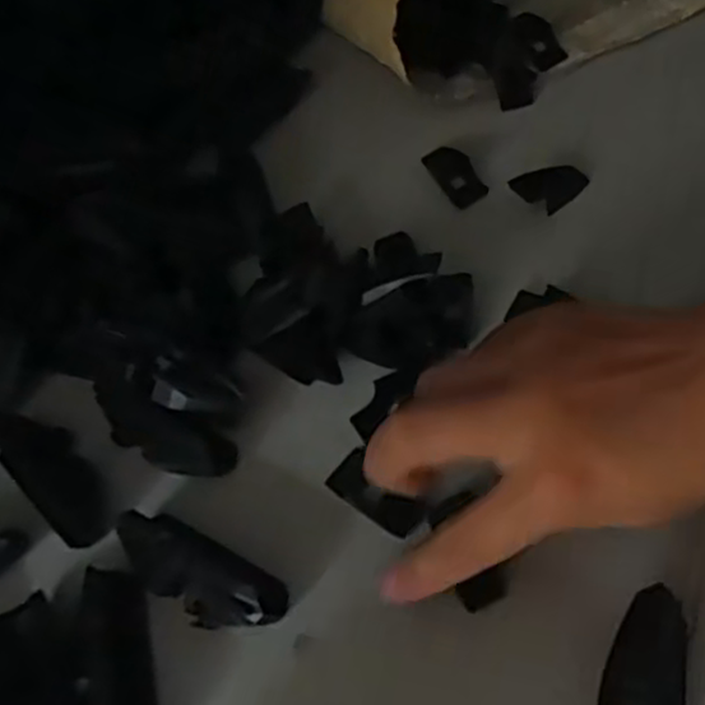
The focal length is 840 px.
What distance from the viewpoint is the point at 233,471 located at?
0.371 meters

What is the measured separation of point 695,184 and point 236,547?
0.257 meters

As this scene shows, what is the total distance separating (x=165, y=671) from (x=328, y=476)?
0.266ft

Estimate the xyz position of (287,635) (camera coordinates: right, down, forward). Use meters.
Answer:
(-0.018, 0.095, 0.331)

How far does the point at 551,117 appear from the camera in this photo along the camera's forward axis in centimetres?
42.0

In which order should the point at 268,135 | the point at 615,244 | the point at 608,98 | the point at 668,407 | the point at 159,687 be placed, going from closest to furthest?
the point at 668,407 < the point at 159,687 < the point at 615,244 < the point at 608,98 < the point at 268,135

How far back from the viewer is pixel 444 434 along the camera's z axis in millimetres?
264

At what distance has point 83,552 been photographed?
371 millimetres

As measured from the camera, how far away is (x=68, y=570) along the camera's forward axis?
0.367 metres

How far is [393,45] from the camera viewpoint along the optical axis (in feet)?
1.361

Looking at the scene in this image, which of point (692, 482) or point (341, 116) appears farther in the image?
point (341, 116)

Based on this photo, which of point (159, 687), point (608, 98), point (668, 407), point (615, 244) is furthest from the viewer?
point (608, 98)

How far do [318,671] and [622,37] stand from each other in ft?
1.137

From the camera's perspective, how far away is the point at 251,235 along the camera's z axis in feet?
1.390

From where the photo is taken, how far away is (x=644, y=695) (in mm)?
271

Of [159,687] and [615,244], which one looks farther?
[615,244]

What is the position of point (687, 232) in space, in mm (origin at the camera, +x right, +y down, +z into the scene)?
(156, -55, 368)

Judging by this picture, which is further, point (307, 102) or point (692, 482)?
point (307, 102)

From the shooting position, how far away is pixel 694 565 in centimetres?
29.5

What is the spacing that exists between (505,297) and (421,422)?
12.9 cm

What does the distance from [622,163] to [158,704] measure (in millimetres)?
291

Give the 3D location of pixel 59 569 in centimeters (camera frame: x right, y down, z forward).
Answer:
(-10.4, 7.6, 37.0)

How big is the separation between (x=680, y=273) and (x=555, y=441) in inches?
5.78
